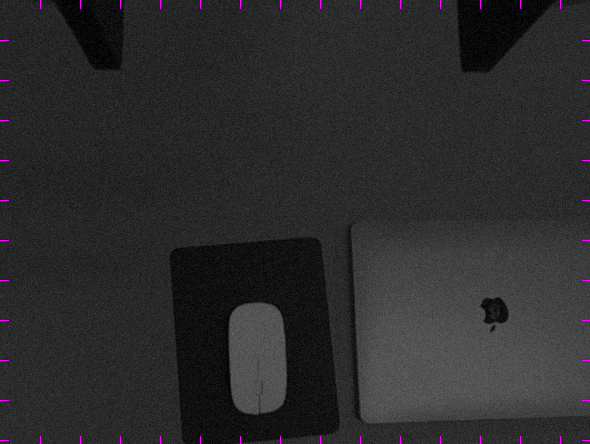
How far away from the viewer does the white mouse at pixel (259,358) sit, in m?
0.578 metres
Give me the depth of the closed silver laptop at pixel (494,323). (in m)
0.620 metres
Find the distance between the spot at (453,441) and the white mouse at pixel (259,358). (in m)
0.221 metres
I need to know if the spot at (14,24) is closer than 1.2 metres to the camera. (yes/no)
yes
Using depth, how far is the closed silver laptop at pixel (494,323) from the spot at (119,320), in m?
0.399 metres
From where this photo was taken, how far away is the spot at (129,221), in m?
0.612 metres
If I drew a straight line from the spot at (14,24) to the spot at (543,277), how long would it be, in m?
0.657 metres
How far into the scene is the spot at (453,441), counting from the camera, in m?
0.595 metres
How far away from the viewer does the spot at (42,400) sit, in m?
0.564 metres
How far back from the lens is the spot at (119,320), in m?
0.589 metres
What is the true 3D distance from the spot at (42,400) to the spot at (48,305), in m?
0.098 metres
